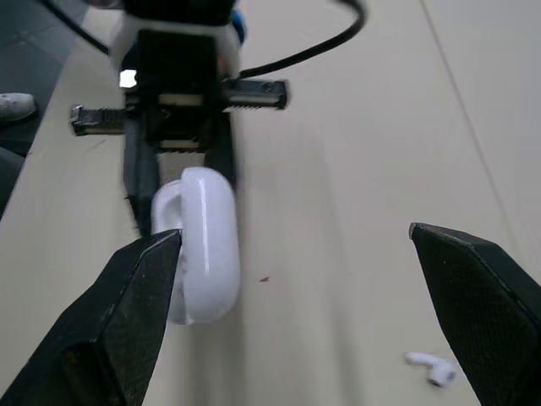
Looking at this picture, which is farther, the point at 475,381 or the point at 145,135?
the point at 145,135

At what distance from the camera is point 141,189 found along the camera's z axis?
0.127m

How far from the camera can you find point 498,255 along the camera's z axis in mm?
72

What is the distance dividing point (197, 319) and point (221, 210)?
0.111 feet

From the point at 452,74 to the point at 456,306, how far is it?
368 mm

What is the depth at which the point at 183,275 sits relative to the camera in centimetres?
9.5

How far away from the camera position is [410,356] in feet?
0.688

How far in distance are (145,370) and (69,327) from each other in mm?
22

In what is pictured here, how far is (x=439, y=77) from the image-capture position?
35.8 centimetres

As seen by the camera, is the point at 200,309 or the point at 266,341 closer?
the point at 200,309

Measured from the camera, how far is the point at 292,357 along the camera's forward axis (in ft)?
0.649

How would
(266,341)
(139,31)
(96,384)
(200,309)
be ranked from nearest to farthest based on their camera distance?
(96,384), (200,309), (139,31), (266,341)

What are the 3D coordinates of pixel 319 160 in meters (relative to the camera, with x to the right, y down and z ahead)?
(0.039, -0.036, 0.269)

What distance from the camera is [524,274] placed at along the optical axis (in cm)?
6.6

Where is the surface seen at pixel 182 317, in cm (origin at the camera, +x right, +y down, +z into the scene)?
(-2.6, 3.3, 9.7)

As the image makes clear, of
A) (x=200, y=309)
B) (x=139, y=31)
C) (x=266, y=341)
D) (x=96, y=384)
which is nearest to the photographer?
(x=96, y=384)

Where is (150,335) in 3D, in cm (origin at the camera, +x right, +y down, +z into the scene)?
(-2.8, 3.0, 7.5)

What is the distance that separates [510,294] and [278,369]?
159 millimetres

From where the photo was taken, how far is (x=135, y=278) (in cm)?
6.9

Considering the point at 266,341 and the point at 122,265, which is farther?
the point at 266,341

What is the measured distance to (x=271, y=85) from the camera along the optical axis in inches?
6.24

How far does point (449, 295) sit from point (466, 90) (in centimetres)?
35.6
